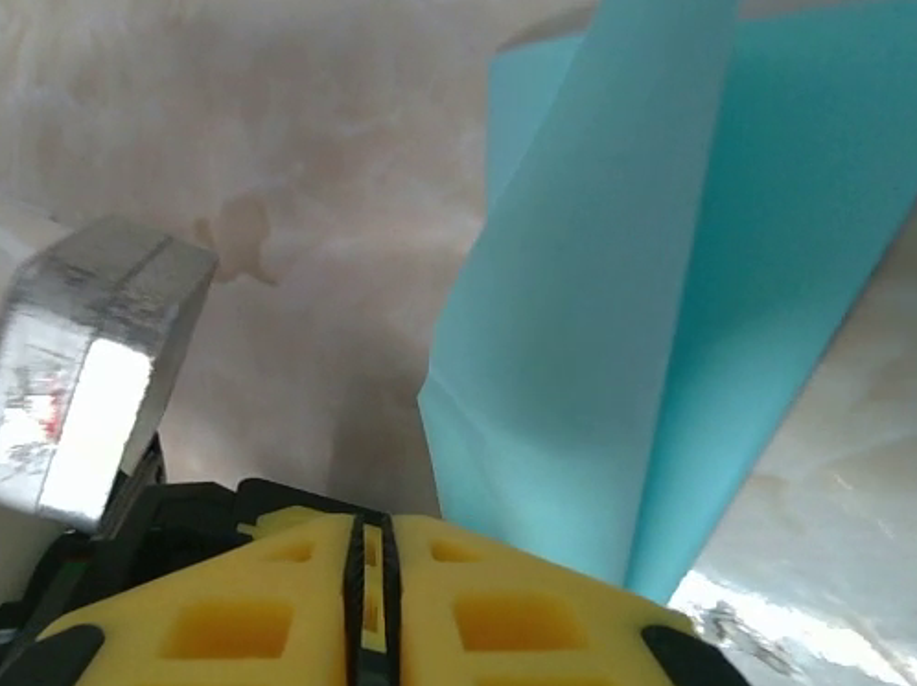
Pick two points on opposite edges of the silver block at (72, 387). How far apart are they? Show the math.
Physical span ≈ 5.3 cm
Endpoints: (28, 511), (132, 222)
Span in pixels = √((132 − 28)² + (511 − 222)²) = 307 px
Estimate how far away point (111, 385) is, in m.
0.105
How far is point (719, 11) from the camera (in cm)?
11.7
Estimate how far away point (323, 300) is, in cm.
19.8
